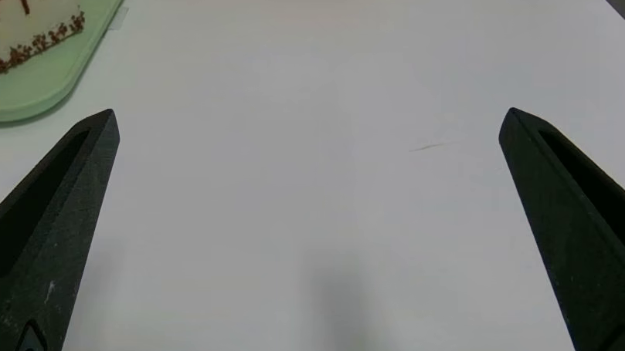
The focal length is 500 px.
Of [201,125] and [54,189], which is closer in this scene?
[54,189]

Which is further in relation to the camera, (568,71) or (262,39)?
(568,71)

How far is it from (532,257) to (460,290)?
42 millimetres

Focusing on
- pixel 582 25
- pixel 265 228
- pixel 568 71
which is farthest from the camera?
pixel 582 25

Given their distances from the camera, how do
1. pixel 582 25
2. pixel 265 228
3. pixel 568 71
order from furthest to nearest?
1. pixel 582 25
2. pixel 568 71
3. pixel 265 228

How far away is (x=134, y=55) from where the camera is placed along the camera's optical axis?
296 millimetres

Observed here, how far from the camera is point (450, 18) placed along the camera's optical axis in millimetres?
386

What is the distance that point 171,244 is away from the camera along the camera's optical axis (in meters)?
0.21

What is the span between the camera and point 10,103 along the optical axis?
0.25 m

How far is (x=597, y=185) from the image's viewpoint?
9.5cm

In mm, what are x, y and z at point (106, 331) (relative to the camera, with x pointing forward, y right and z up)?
(180, -76, -57)

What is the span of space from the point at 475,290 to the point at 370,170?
0.07 meters

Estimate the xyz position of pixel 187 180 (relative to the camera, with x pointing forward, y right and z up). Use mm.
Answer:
(234, -60, -2)

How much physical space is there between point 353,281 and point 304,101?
11.8cm

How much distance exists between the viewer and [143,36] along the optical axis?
1.017ft

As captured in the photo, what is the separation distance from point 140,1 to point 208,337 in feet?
0.82

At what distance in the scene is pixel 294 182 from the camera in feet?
0.80

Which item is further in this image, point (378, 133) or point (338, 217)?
point (378, 133)

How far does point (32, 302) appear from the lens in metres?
0.07

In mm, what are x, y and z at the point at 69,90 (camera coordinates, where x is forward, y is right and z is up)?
(257, -132, 46)

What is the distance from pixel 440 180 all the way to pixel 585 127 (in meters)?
0.12

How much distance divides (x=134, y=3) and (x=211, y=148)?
15.5 cm

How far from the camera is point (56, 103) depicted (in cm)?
25.1
